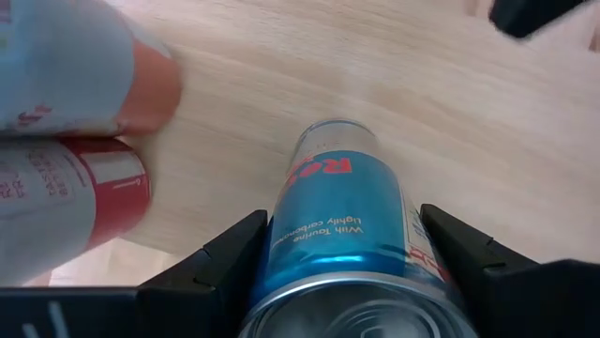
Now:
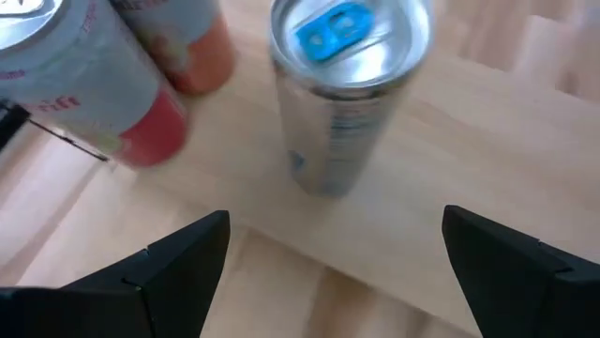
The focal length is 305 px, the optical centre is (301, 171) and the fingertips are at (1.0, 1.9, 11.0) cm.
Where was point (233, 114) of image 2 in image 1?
[200, 148]
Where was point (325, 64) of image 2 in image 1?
out of view
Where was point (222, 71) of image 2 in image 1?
[170, 100]
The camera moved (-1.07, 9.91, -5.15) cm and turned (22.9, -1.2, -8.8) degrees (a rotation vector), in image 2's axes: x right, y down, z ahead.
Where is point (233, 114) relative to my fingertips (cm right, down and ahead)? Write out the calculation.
Match in image 1: (200, 148)
Lens distortion: small
With the camera's turn undone = (200, 148) rotated by (-22.9, 1.2, 8.8) degrees = (198, 257)
Parallax in y = 257 - 114 = 143 px
Pixels from centre = 257 - 171 = 86 px
Depth = (focal length × move down - pixels from centre × move ahead) / parallax = (305 × 9.91 - 86 × (-5.15)) / 143 = (3022.55 - (-442.9)) / 143 = 3465.45 / 143 = 24.2 cm
Right of the camera = (x - centre x) × depth / focal length = (233 - 301) × 24.2 / 305 = -5.4 cm
Down from the camera = (y - centre y) × depth / focal length = (114 - 171) × 24.2 / 305 = -4.5 cm
From the fingertips = (right, down, depth) - fingertips = (-5.4, -4.5, 24.2) - (1.0, 1.9, 11.0) = (-6.4, -6.4, 13.2) cm
Is that point where the fingertips would close? no
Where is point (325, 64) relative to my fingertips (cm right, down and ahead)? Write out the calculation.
Match in image 1: out of view, so can't triangulate
Estimated depth ≈ 9.9 cm
Right of the camera = (x - centre x) × depth / focal length = (325 - 301) × 9.9 / 305 = 0.8 cm
Down from the camera = (y - centre y) × depth / focal length = (64 - 171) × 9.9 / 305 = -3.5 cm
From the fingertips = (right, down, depth) - fingertips = (0.8, -3.5, 9.9) - (1.0, 1.9, 11.0) = (-0.2, -5.4, -1.1) cm
Is that point where the fingertips would close? no
